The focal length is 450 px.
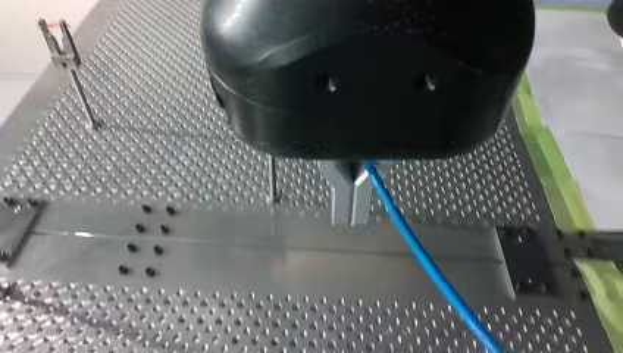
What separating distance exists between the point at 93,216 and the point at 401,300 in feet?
1.280

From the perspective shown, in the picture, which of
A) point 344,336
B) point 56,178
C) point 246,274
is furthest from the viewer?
point 56,178

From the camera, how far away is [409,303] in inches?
19.76

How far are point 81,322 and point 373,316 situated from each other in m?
0.309

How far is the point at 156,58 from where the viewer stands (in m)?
0.799

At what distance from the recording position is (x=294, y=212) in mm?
581

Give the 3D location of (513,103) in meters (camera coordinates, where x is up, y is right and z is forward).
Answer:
(0.140, 0.335, 0.758)

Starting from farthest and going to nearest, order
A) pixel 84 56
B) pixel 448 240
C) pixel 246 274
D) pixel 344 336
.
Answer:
pixel 84 56 > pixel 448 240 > pixel 246 274 > pixel 344 336

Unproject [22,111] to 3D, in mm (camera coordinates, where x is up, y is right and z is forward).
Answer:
(115, -448, 687)

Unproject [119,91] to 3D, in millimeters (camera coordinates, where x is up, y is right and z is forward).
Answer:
(154, -318, 730)

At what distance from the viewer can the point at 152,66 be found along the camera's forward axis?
0.782 meters

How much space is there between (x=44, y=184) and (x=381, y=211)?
446mm

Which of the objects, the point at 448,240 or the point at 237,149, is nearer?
the point at 448,240

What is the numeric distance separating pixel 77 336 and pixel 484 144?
593mm

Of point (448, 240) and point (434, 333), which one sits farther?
point (448, 240)

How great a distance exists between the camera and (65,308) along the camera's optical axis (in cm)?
48.0

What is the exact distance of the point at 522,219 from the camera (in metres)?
0.591

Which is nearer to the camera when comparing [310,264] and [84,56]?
[310,264]

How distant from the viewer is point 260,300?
0.496 m

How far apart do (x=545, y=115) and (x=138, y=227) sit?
65.2 cm

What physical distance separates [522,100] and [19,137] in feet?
2.600

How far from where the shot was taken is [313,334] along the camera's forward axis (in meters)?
0.473

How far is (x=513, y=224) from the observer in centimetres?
58.5
